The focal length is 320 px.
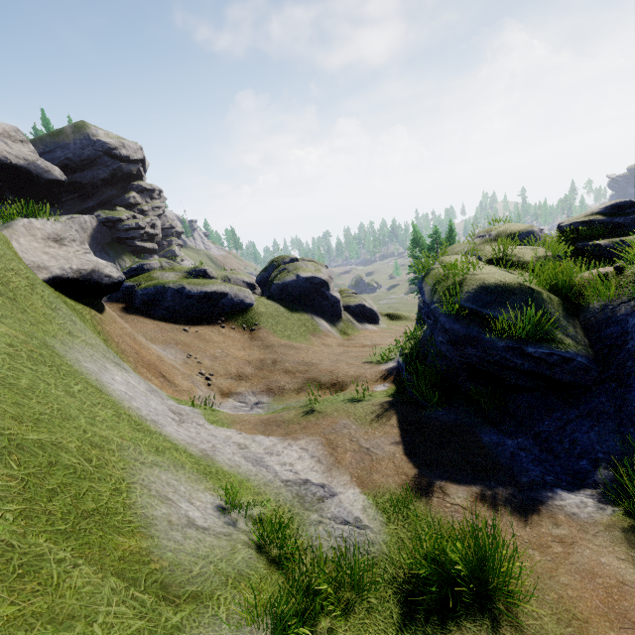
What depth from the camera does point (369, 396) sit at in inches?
403

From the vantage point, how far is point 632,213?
42.4 ft

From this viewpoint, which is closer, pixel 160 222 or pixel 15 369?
pixel 15 369

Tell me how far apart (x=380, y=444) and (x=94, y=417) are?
18.0ft

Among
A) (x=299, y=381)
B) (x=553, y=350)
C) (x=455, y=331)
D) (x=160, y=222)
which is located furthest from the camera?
(x=160, y=222)

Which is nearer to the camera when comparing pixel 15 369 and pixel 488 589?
pixel 488 589

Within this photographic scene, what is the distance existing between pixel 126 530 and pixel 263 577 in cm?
192

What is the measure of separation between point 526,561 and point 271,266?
73.7 ft

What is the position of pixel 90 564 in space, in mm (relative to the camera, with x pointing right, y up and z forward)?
(-2078, -2260, 2910)

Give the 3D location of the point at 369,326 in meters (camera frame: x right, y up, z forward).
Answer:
(4.54, -0.82, 27.67)

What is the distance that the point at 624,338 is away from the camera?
19.4 feet

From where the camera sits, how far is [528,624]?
136 inches

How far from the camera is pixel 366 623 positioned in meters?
3.78

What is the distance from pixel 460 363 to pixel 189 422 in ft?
22.8

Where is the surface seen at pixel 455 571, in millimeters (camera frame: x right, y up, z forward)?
(1652, -3025, 3789)

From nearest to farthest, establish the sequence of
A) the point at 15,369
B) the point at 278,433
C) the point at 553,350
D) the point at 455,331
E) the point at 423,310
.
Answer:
1. the point at 15,369
2. the point at 553,350
3. the point at 455,331
4. the point at 278,433
5. the point at 423,310

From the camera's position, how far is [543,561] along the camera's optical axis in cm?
409

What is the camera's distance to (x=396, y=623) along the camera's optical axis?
3719 mm

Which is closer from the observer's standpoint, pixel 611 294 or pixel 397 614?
pixel 397 614

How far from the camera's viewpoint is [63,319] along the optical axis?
7180 millimetres

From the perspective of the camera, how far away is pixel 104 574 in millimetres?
2910

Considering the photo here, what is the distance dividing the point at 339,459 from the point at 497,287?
5228mm

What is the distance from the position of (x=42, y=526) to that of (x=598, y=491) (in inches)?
288
